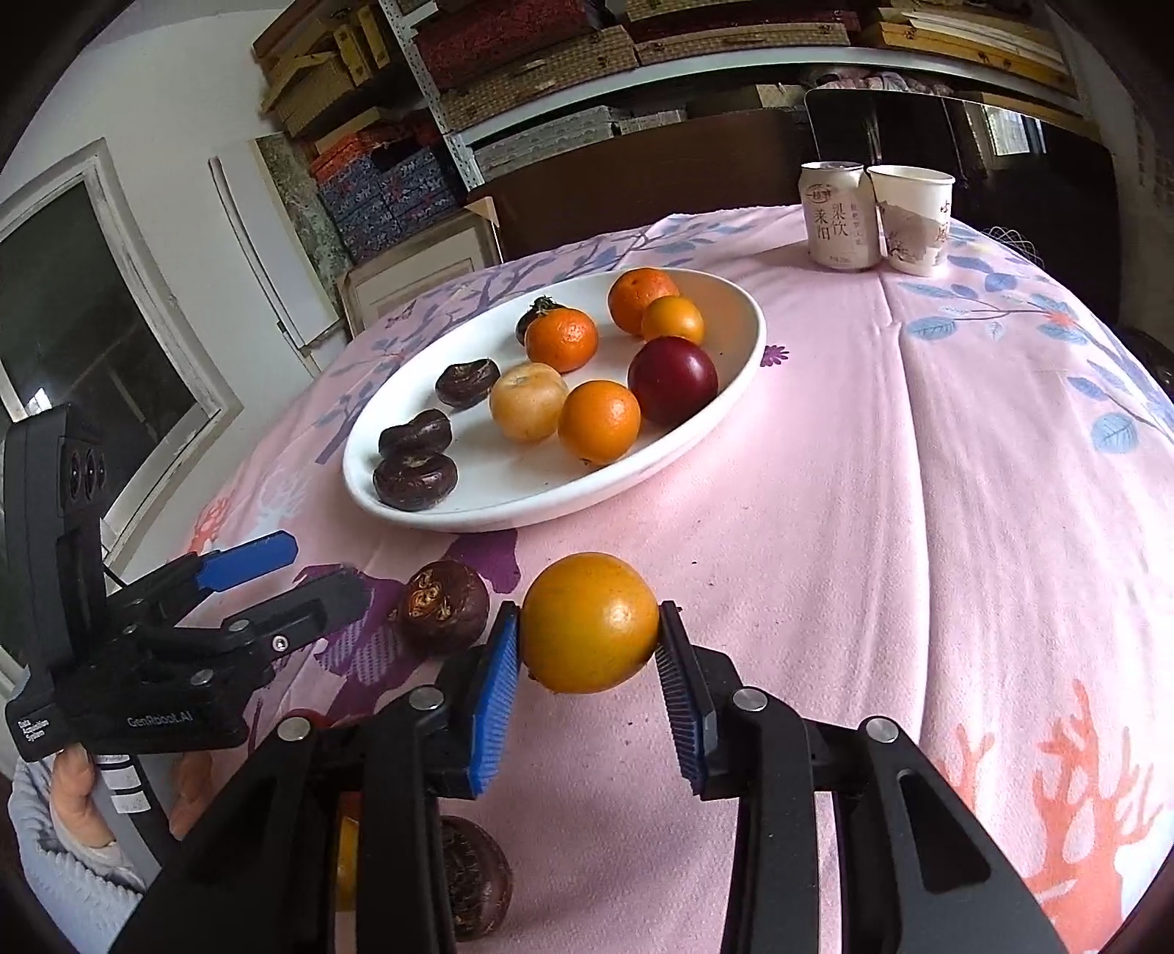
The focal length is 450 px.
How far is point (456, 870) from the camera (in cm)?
8.8
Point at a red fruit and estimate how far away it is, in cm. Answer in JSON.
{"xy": [670, 372], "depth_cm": 18.5}
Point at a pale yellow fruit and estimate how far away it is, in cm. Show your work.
Location: (527, 395)
Edge pixels: (514, 441), (538, 363)
Span in pixels = √((538 − 514)² + (441 − 363)²) = 82 px
Real span ≈ 4.1 cm
Distance from the camera = focal length × real span / span in pixels = 450 × 4.1 / 82 = 22.5 cm
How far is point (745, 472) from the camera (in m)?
0.182
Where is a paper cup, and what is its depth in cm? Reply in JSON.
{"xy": [915, 197], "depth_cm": 20.4}
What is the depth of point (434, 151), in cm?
99.8
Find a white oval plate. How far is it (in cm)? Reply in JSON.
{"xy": [507, 485], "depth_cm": 21.5}
